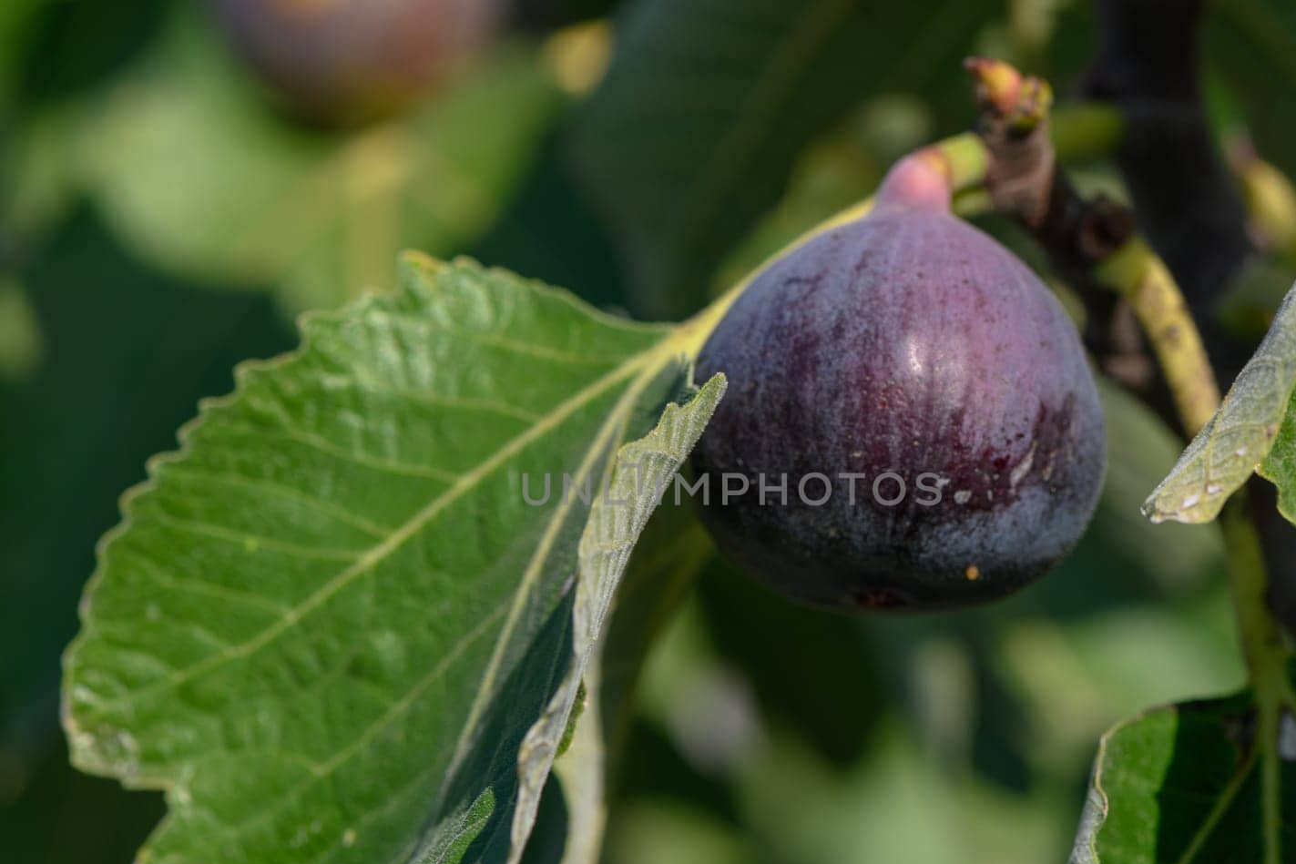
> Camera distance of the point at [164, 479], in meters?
That's 0.293 meters.
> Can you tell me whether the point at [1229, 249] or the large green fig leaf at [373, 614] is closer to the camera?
It's the large green fig leaf at [373, 614].
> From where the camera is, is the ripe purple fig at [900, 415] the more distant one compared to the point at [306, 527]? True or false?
false
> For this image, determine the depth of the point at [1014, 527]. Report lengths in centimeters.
It's 25.0 centimeters away.
